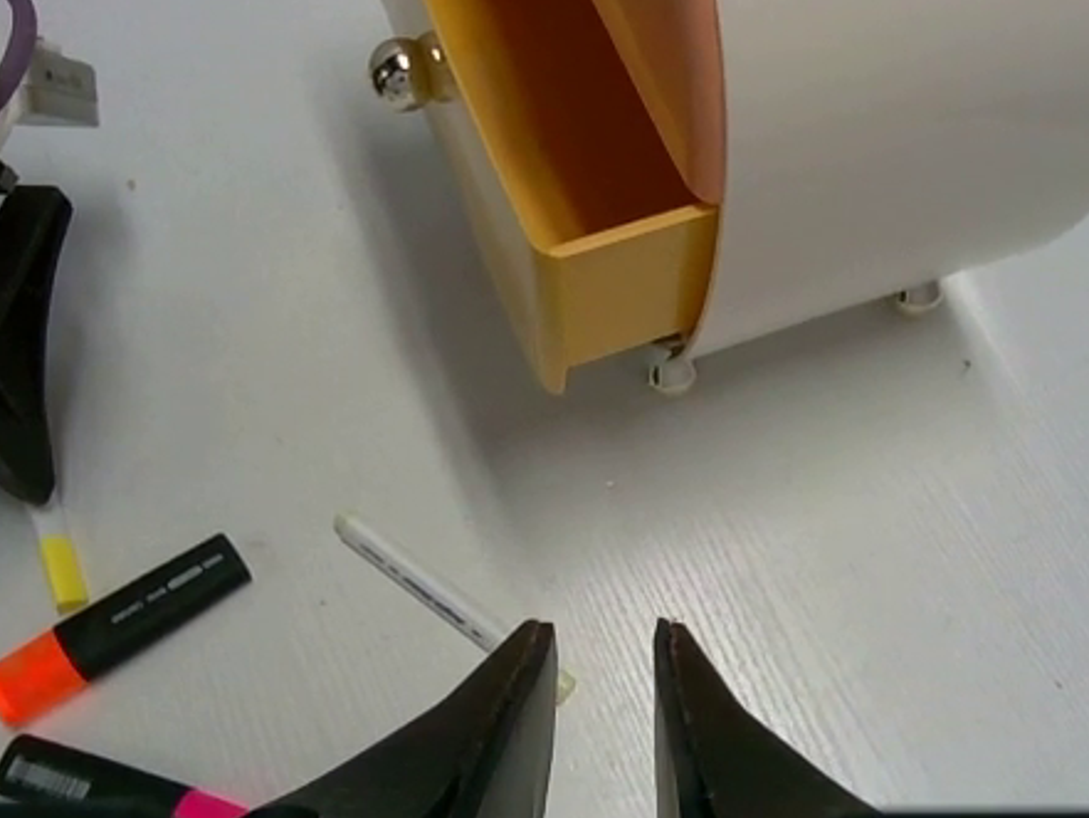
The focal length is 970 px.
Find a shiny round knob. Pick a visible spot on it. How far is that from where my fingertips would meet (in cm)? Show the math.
Where the fingertips would meet: pixel (604, 646), depth ≈ 14.9 cm
Shiny round knob: pixel (403, 67), depth ≈ 31.6 cm
Ahead = object depth - fingertip depth = 31.6 - 14.9 = 16.7 cm
Right of the fingertips ≈ -7.3 cm
Down from the fingertips ≈ -17.1 cm
Total distance = √(ahead² + right² + down²) = √(16.7² + (-7.3)² + (-17.1)²) = 25.0 cm
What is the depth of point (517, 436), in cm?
43.1
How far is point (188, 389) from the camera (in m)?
0.430
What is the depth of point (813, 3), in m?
0.239
